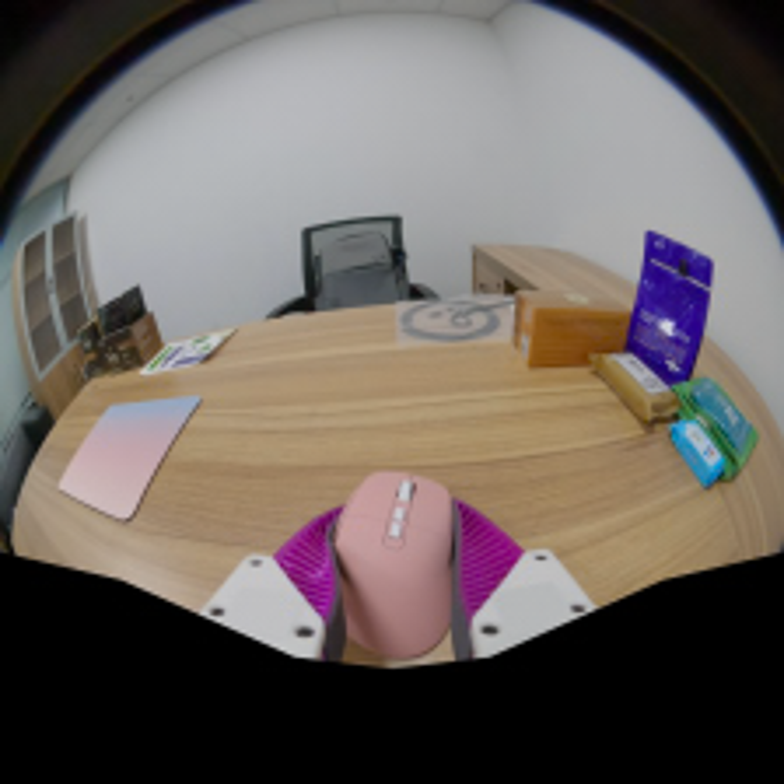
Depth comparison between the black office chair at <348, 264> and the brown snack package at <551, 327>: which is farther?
The black office chair.
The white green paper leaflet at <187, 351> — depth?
19.8 in.
